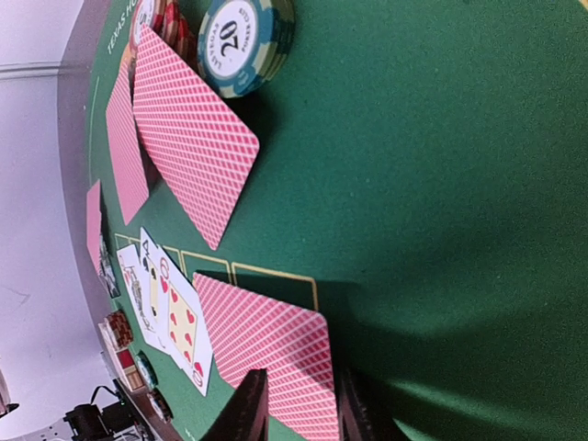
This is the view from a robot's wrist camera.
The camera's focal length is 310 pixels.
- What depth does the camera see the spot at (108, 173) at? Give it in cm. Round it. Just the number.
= 23
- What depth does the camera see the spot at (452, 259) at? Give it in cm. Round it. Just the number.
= 6
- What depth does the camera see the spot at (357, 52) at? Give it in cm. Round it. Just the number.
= 7
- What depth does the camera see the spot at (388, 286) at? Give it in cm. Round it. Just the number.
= 8
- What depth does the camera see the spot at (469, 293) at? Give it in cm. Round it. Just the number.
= 6
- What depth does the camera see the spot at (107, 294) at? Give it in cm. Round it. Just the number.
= 35
